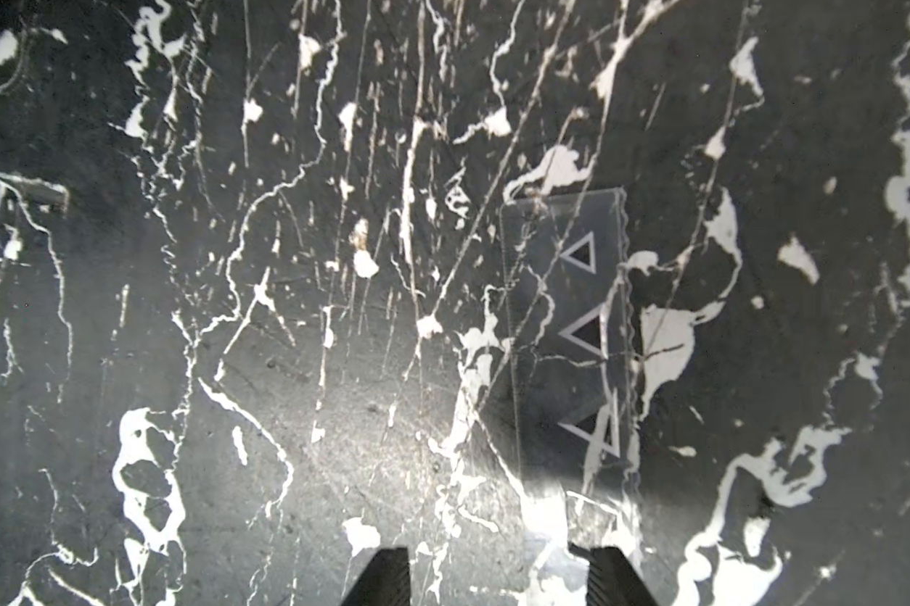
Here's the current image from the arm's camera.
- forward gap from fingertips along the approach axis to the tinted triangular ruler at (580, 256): 5.4 cm
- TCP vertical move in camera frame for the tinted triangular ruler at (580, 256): up
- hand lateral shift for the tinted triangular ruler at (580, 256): 1.5 cm right
